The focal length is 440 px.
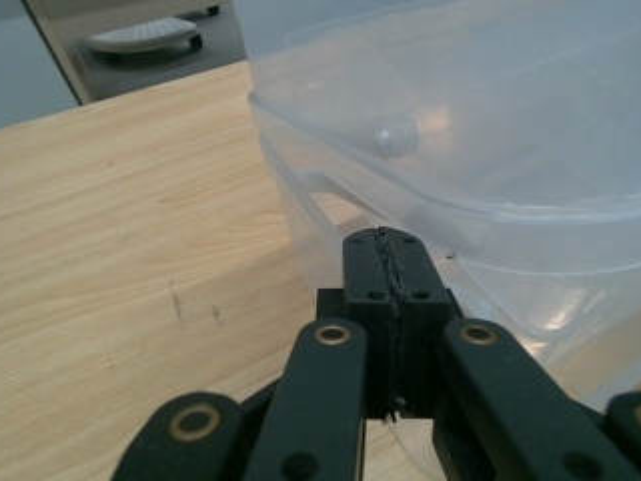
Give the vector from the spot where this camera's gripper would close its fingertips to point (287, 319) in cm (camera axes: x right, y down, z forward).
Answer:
(-3.3, 4.0, 14.9)

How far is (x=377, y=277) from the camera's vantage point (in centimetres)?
9.0

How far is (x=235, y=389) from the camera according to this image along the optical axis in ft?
0.773

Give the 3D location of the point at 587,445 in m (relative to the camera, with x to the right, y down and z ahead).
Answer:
(0.031, 0.024, 0.049)

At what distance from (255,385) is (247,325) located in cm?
3.8

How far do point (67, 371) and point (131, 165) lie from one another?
7.23 inches

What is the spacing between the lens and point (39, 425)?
0.230 meters

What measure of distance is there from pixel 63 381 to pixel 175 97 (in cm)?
29.5

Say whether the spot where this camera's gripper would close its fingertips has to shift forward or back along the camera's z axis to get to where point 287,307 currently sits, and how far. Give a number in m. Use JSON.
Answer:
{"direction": "forward", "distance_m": 0.155}

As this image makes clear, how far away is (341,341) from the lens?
0.234 ft

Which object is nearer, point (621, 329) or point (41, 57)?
point (621, 329)

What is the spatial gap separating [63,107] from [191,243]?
1253 millimetres

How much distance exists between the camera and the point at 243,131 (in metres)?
0.394

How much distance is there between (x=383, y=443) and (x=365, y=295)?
0.516 feet

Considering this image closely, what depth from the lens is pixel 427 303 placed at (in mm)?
80

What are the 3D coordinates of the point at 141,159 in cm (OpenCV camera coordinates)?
(-15.3, -6.9, 37.5)

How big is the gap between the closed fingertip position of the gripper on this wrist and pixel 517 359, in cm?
5.2

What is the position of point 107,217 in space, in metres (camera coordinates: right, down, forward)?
(-0.160, -0.017, 0.331)

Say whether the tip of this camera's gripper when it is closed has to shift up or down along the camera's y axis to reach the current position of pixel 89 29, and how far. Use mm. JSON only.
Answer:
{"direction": "up", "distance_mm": 597}

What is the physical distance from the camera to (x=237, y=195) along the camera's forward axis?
0.337 metres

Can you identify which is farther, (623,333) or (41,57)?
(41,57)

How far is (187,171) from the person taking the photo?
0.360 meters

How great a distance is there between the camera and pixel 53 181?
0.362 m

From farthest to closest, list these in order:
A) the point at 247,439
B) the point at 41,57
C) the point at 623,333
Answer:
the point at 41,57
the point at 623,333
the point at 247,439

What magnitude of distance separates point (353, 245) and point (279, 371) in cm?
15.0

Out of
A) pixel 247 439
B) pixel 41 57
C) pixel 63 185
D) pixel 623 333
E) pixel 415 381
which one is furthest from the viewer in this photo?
pixel 41 57

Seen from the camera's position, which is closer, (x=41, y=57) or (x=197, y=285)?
(x=197, y=285)
